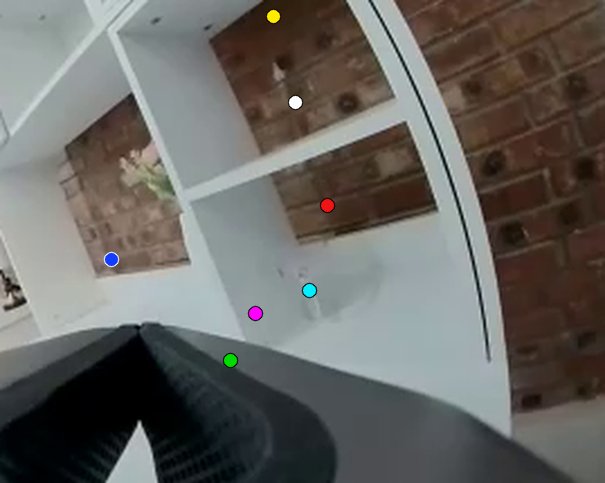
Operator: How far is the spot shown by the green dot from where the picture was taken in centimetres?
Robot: 9.1cm.
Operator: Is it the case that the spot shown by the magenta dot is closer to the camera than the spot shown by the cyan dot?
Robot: Yes.
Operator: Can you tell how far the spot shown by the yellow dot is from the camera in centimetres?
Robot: 56.2cm.
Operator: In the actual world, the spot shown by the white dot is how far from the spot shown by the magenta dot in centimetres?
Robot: 38.7cm.
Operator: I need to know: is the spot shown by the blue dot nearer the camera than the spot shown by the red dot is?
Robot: No.
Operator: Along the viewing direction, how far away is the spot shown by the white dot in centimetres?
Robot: 62.6cm.
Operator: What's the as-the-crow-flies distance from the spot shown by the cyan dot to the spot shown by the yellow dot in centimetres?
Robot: 49.1cm.
